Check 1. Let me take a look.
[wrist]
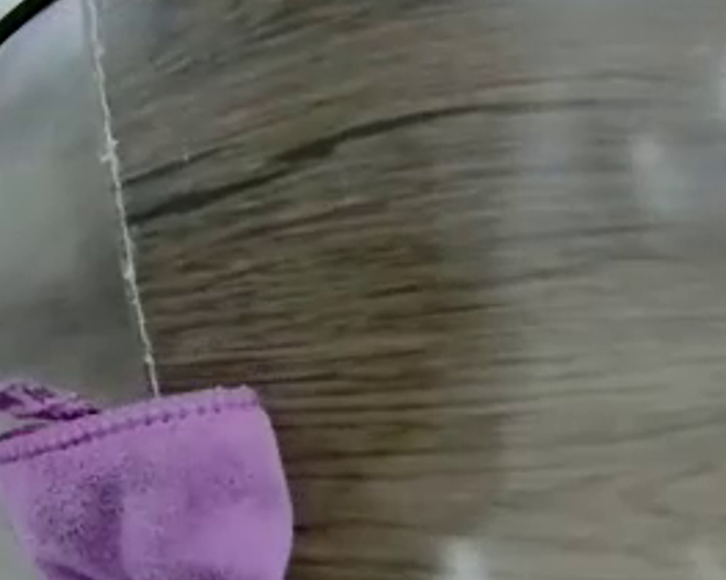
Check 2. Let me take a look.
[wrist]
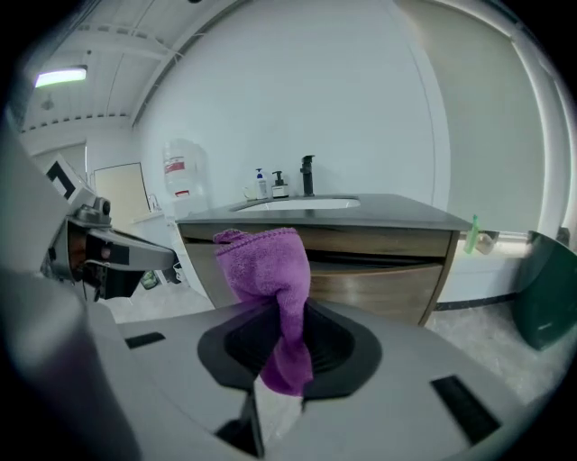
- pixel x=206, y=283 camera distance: 517 mm
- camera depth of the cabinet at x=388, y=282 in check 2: 227 mm
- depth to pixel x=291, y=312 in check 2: 89 mm
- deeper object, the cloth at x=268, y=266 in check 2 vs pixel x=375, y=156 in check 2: pixel x=375, y=156 in check 2
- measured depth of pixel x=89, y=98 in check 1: 142 mm
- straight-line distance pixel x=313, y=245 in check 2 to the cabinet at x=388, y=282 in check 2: 171 mm
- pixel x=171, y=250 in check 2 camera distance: 1304 mm
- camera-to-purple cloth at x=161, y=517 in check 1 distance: 76 mm
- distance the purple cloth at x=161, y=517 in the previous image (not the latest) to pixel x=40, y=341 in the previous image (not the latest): 139 mm
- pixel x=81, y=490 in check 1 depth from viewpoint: 73 mm
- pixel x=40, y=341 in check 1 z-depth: 158 mm
